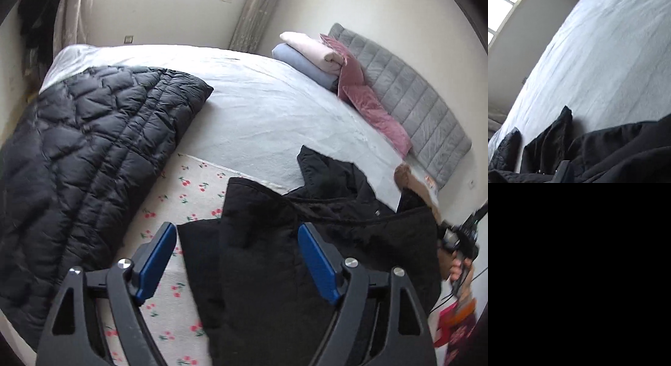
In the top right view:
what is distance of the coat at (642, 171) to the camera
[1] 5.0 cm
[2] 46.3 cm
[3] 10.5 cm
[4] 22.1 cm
[3] 10.5 cm
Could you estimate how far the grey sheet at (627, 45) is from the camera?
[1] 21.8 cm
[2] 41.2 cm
[2] 41.2 cm
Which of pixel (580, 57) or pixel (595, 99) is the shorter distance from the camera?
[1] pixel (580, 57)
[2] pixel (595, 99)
[2] pixel (595, 99)
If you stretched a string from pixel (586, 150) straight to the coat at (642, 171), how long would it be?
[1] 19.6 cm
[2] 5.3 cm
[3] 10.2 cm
[1] 19.6 cm
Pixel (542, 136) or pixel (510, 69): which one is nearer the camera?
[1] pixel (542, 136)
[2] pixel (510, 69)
[1] pixel (542, 136)
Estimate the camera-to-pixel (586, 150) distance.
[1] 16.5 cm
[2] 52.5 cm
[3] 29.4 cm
[3] 29.4 cm
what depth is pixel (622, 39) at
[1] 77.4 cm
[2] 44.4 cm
[2] 44.4 cm
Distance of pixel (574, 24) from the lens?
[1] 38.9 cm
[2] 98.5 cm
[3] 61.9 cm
[2] 98.5 cm
